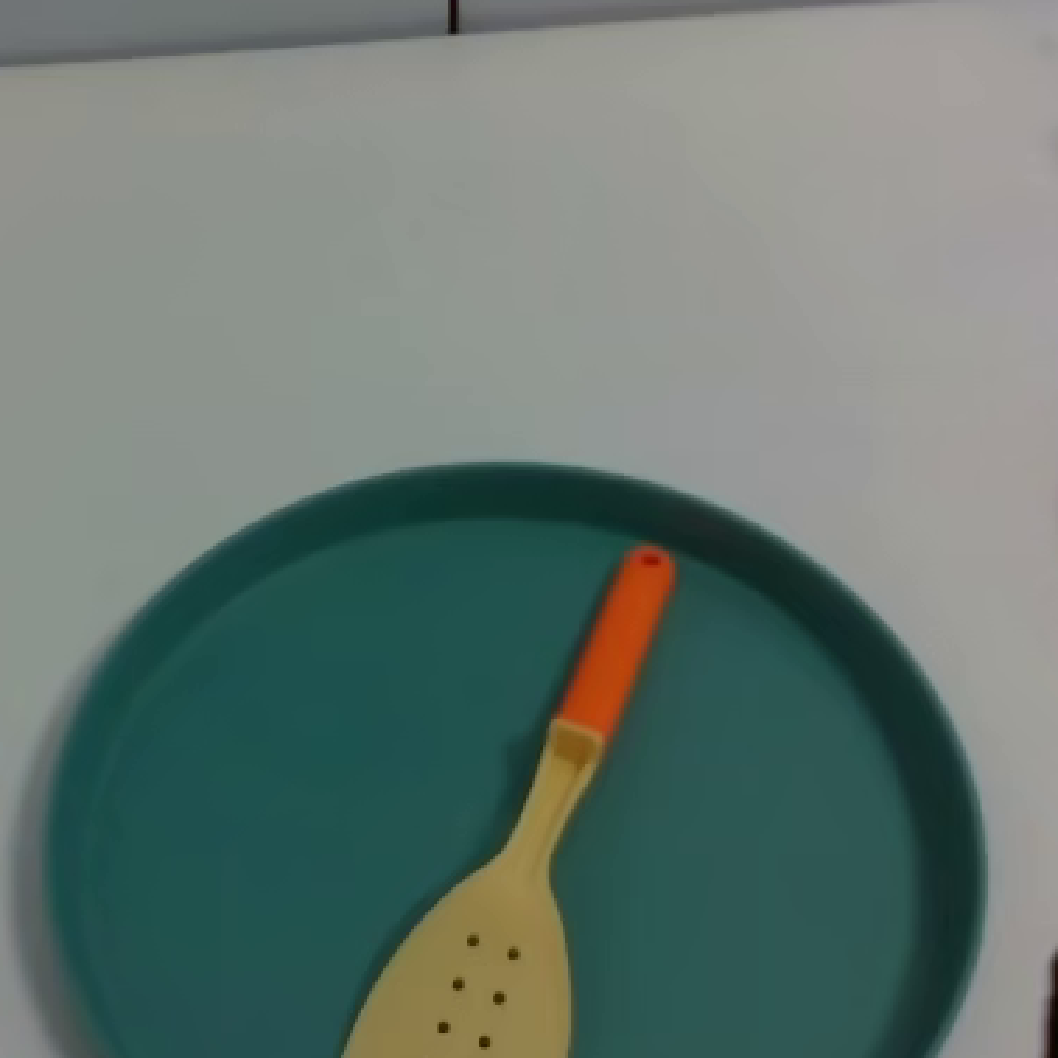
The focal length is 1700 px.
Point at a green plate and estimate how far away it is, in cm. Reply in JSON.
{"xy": [300, 748], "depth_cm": 44.7}
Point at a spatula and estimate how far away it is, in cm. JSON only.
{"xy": [457, 1051], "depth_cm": 38.6}
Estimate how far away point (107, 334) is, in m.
0.571
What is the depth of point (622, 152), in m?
0.625
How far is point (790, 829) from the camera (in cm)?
42.3
